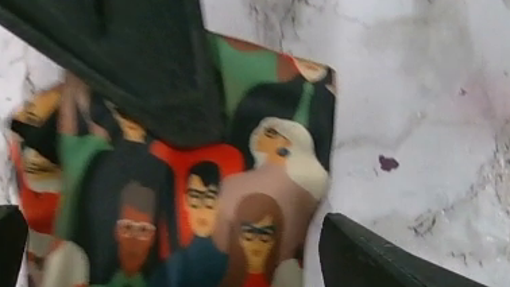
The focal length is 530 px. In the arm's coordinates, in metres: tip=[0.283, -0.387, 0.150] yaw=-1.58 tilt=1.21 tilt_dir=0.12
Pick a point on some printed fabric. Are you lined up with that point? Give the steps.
Printed fabric: pixel (166, 249)
Where the gripper would land if lowered vertically: (160, 227)
Error right in the image ≈ 0.014 m
Error up in the image ≈ -0.011 m
Image right, in the arm's axes = (cos(yaw), sin(yaw)) = (cos(-1.58), sin(-1.58)) = (-0.009, -1.000)
Image up, in the arm's axes = (-sin(yaw), cos(yaw)) = (1.000, -0.009)
Move = error right × image right + error up × image up = 0.014 × (-0.009, -1.000) + (-0.011) × (1.000, -0.009) = (-0.011, -0.014) m
New position = tip + move = (0.283, -0.387) + (-0.011, -0.014) = (0.272, -0.401) m
Distance to move = √((-0.011)² + (-0.014)²) = 0.018 m
Lined up (within 0.02 m)? 0.018 < 0.02, so yes
